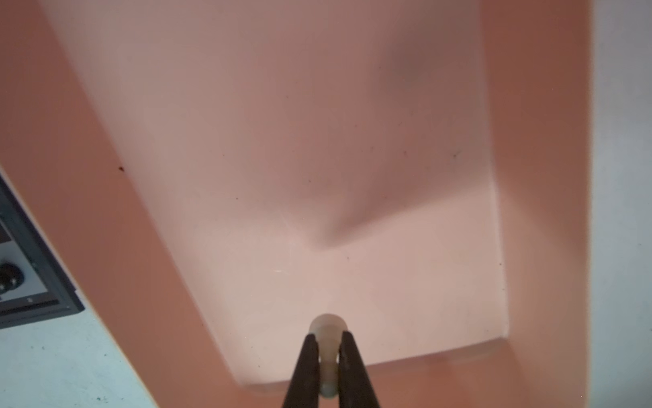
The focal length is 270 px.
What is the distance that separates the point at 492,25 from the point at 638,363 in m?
0.193

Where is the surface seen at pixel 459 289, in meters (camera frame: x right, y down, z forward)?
(0.071, 0.042, 0.144)

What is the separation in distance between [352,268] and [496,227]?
0.073 metres

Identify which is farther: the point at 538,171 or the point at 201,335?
the point at 201,335

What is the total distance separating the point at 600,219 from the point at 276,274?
159mm

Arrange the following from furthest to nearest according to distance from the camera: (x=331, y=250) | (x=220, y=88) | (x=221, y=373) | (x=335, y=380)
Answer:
1. (x=221, y=373)
2. (x=331, y=250)
3. (x=220, y=88)
4. (x=335, y=380)

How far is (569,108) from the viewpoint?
8.0cm

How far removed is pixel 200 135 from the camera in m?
0.123

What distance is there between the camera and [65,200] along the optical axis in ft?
0.354

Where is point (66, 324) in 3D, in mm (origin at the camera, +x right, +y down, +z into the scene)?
(-165, 71, 175)

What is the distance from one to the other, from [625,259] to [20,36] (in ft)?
0.911

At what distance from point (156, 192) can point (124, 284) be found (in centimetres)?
4.1

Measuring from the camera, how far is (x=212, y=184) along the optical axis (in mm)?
131

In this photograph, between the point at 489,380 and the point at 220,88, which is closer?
the point at 220,88

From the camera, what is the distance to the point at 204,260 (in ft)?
0.481

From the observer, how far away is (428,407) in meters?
0.149

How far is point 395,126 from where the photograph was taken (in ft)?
0.386

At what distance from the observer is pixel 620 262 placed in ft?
0.435

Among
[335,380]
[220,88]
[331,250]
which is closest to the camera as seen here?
[335,380]

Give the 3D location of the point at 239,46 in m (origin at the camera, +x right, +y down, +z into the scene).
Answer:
(-0.036, -0.061, 0.110)

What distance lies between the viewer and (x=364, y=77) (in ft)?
0.366

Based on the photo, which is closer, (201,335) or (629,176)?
(629,176)

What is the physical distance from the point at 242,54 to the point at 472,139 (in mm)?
105
